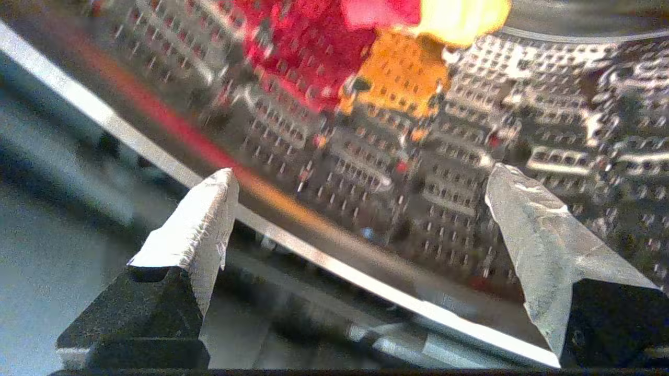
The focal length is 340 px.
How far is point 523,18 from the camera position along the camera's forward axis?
36.9 centimetres

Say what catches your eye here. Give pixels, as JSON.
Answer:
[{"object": "perforated steel drum", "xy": [522, 104]}]

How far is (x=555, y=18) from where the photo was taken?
0.364 metres
